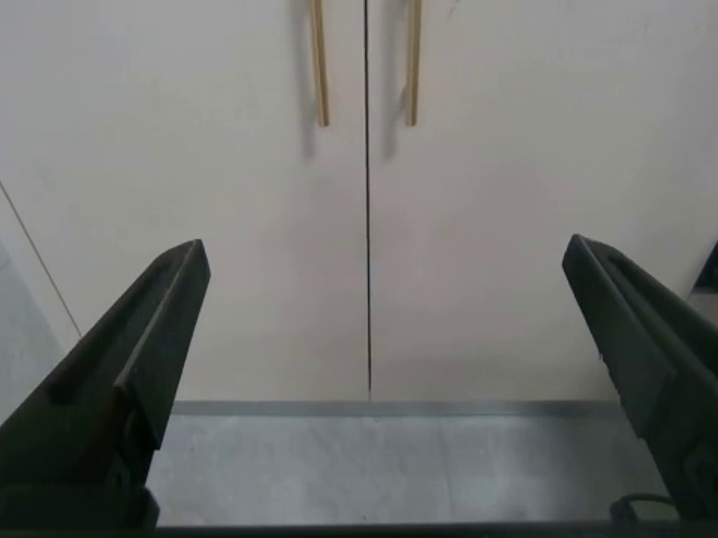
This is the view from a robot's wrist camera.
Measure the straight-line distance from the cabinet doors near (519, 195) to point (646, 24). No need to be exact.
18cm
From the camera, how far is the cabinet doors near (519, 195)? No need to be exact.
53cm
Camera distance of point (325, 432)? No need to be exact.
85cm
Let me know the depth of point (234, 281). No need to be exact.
61cm
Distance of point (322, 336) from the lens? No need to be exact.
68cm
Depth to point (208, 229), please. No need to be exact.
56cm
